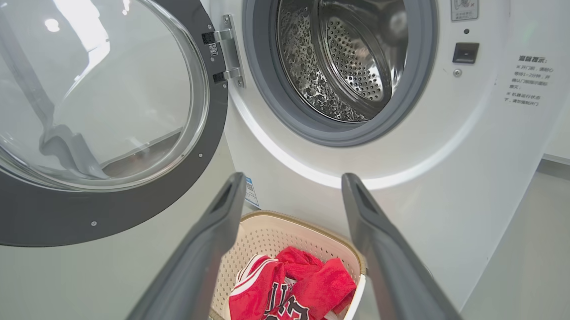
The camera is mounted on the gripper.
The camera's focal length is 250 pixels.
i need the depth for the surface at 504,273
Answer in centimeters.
52.4 centimeters.

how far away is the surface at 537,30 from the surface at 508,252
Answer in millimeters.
583 millimeters.

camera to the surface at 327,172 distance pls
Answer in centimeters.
48.8 centimeters.

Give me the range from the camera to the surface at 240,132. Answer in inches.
23.9 inches.

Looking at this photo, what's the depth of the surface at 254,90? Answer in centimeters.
51.0 centimeters.

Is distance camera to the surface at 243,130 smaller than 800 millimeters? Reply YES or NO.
YES.

